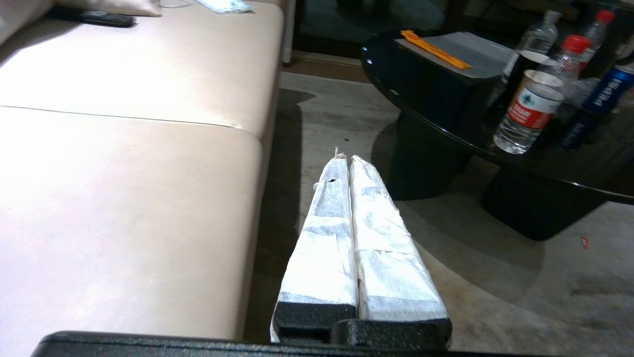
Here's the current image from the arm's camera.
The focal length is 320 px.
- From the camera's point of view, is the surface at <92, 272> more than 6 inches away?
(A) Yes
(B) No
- A
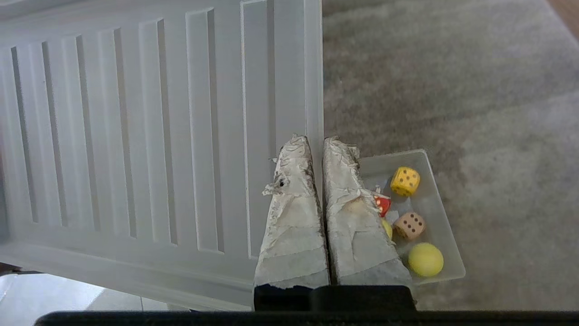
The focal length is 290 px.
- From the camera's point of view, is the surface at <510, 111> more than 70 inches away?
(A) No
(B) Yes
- A
